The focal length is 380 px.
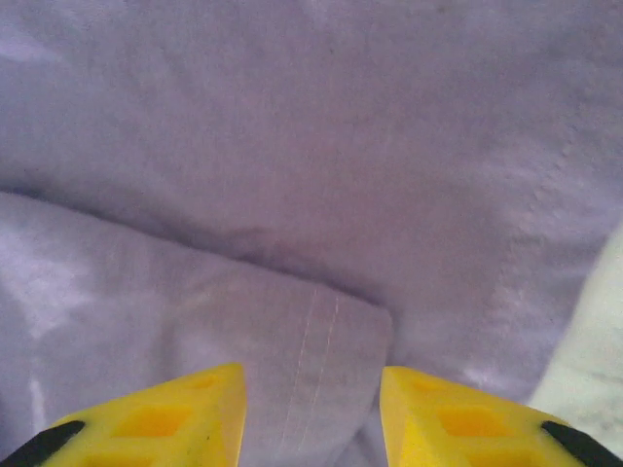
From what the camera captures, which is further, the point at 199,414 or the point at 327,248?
the point at 327,248

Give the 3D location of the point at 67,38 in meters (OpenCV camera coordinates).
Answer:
(-0.067, -0.054, 0.104)

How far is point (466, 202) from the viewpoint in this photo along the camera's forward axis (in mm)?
100

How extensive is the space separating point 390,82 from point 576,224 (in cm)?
5.9

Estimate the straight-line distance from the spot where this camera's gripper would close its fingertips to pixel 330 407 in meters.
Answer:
0.038

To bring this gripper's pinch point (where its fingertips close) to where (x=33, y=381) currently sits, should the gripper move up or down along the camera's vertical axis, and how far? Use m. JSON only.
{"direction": "down", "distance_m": 0.018}

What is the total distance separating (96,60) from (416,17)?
85 millimetres

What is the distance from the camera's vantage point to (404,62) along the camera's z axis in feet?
0.300

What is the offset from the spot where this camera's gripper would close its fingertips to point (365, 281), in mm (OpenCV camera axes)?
(15, -23, 19)

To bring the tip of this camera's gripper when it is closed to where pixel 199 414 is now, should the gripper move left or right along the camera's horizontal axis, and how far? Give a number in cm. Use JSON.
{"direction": "left", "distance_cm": 2.0}

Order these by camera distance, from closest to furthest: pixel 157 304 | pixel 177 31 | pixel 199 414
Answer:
pixel 199 414
pixel 177 31
pixel 157 304

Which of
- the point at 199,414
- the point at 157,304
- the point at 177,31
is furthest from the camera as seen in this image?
the point at 157,304

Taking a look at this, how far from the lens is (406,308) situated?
11.3cm

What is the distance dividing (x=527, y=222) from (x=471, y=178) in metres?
0.019

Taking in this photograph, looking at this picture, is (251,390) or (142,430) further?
(251,390)

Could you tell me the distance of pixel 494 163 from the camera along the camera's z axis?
9.5 centimetres

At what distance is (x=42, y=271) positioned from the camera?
12.1 centimetres

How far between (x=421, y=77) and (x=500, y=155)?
0.028 metres

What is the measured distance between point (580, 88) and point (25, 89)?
0.484 ft

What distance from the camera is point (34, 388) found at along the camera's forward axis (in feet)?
0.469

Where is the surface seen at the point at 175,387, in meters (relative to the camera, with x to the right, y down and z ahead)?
(-0.027, 0.031, 0.077)

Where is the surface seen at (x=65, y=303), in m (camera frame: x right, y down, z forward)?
(-0.080, 0.022, 0.123)

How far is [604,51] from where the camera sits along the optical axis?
0.084 metres

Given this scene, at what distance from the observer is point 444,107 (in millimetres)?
93

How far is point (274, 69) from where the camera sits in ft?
0.319

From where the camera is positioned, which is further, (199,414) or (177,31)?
(177,31)

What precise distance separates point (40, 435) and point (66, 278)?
71mm
